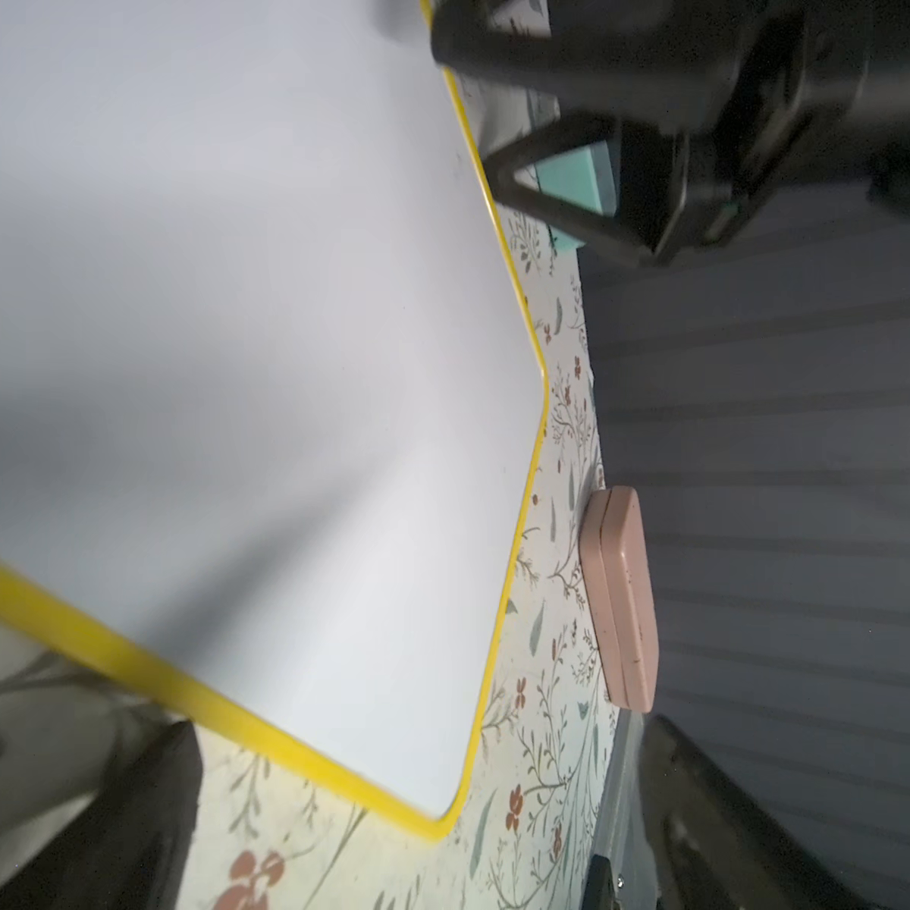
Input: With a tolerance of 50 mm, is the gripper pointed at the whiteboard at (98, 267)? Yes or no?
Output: No
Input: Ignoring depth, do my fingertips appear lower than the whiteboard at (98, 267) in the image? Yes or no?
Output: Yes.
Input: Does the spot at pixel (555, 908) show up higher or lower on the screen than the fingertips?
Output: Lower.
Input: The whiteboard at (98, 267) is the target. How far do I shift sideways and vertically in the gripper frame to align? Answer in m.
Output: Left by 0.051 m, up by 0.076 m.
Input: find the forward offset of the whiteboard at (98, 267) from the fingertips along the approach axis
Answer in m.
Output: About 0.024 m.
